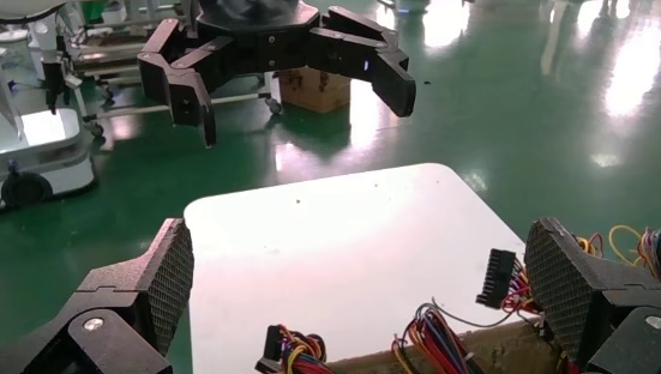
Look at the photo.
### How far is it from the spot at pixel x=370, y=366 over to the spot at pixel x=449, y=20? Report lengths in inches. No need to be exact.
roughly 177 in

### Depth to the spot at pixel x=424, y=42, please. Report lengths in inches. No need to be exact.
Around 157 in.

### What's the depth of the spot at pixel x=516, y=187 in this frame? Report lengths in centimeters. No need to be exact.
It's about 225 cm away.

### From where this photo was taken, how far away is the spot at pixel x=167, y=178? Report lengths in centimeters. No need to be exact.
It's roughly 240 cm from the lens.

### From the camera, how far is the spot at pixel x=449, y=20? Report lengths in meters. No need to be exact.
4.47 m, roughly.

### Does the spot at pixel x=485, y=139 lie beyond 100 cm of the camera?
yes

